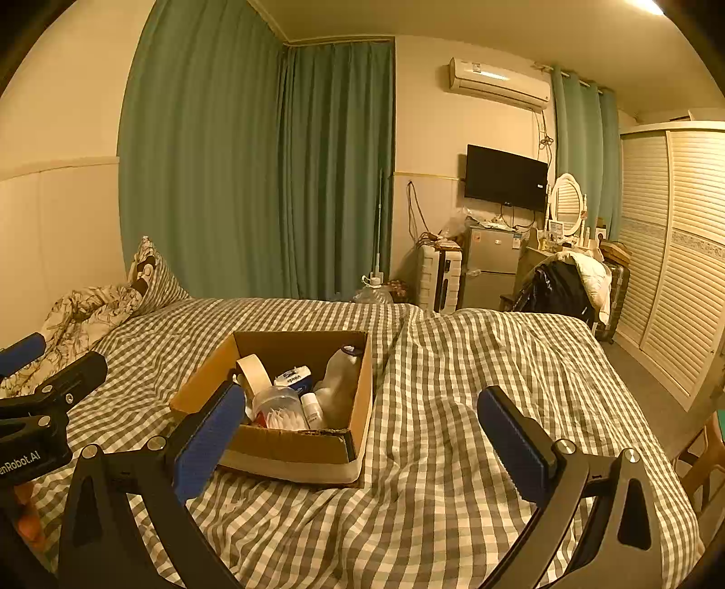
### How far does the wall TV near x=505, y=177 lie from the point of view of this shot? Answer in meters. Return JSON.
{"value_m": 1.846}

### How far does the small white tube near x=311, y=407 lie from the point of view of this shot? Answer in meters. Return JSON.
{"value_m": 0.321}

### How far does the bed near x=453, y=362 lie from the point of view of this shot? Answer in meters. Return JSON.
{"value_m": 0.436}

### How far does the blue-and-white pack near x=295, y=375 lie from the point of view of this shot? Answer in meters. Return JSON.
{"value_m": 0.359}

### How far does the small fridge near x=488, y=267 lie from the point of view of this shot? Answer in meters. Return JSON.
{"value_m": 1.789}

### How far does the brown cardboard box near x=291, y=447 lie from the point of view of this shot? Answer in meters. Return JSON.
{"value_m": 0.236}

